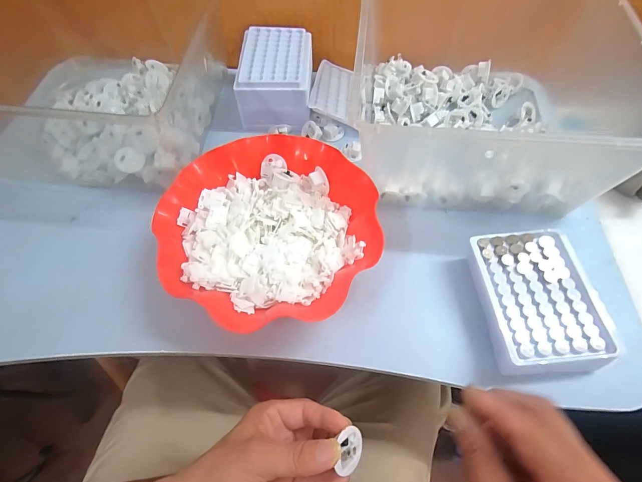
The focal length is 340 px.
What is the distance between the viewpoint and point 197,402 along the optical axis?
1.448 ft

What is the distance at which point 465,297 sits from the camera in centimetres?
36.4

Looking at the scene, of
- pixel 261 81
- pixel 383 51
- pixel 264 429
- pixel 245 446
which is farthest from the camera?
pixel 383 51

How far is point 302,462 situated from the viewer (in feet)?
0.79

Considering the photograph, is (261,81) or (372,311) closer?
(372,311)

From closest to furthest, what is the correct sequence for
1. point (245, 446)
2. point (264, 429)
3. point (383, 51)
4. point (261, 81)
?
point (245, 446) < point (264, 429) < point (261, 81) < point (383, 51)

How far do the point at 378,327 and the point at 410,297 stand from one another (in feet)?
0.16

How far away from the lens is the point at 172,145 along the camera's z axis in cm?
41.0

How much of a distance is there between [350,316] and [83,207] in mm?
345

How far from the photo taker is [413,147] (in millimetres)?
425

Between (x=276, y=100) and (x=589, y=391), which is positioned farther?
(x=276, y=100)

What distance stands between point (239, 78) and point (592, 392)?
20.42 inches

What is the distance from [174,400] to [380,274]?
31.0cm

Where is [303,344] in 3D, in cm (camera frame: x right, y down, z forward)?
(-1.8, 10.5, 34.6)

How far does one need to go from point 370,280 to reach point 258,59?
1.093 ft

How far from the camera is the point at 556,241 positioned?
35.2 cm

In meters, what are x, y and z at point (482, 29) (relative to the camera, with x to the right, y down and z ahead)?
(0.243, -0.318, 0.514)

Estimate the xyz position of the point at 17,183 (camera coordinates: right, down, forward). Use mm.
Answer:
(-374, -71, 420)

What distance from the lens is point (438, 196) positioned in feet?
1.36

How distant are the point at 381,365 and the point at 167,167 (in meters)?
0.32

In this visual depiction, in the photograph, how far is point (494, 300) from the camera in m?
0.32

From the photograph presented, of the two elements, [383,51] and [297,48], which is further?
[383,51]

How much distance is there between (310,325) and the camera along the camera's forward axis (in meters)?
0.35
